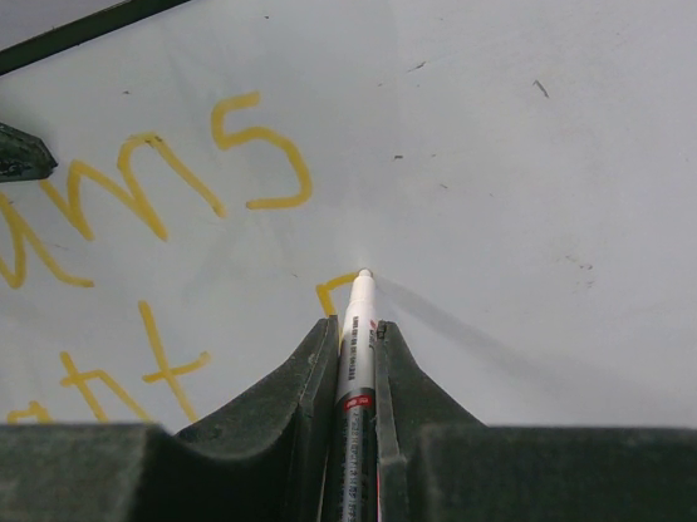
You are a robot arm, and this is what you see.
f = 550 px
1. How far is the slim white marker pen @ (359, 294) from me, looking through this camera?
17.2 centimeters, roughly.
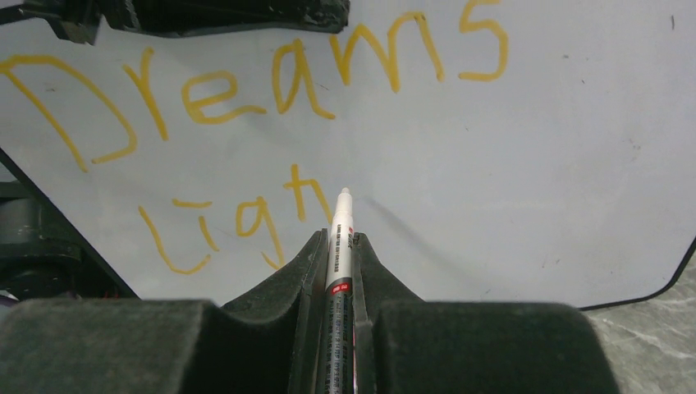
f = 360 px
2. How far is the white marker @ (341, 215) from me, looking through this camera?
16.7 centimeters, roughly.
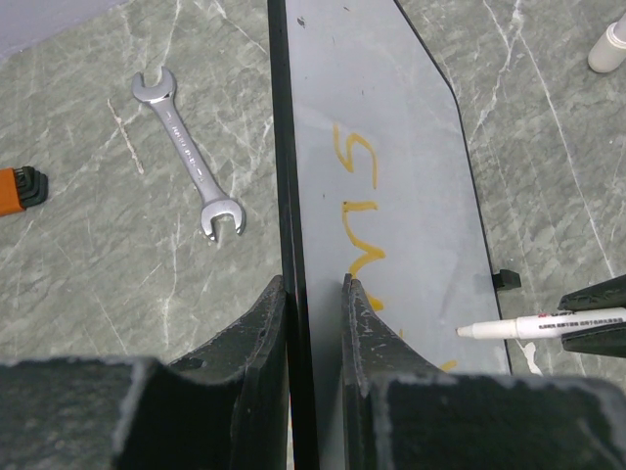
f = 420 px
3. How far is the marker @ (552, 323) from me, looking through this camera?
16.9 centimeters, roughly.
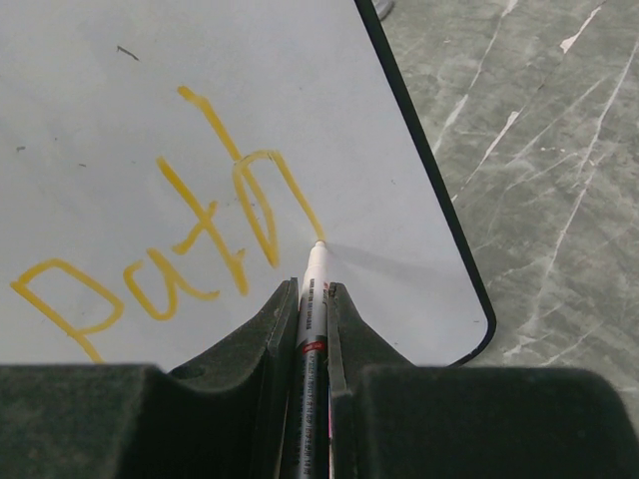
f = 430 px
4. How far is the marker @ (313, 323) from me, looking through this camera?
11.6 centimeters, roughly.
